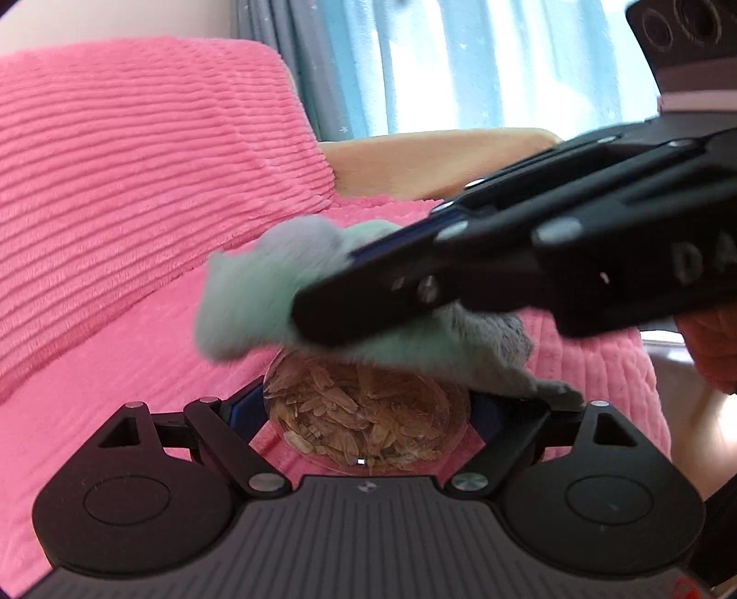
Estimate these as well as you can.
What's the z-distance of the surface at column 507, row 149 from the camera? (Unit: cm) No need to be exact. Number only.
70

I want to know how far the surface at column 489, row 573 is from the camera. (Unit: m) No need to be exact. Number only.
0.04

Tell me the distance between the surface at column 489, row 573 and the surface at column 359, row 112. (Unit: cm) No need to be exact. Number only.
114

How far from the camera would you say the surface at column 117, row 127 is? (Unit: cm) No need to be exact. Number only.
37

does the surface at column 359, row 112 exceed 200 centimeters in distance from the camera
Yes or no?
no

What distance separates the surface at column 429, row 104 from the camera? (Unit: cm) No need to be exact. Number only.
89

